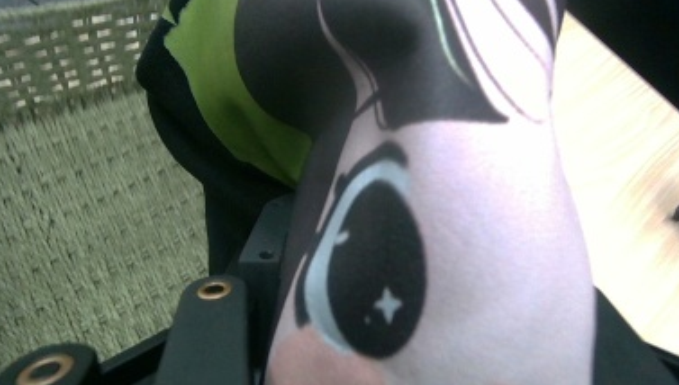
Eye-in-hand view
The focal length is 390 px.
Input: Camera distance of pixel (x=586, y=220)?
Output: Approx. 35.9 centimeters.
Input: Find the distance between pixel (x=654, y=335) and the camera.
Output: Approx. 31.6 centimeters.
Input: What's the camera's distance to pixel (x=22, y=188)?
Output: Approx. 24.2 centimeters.
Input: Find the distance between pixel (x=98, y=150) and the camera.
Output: Approx. 26.8 centimeters.
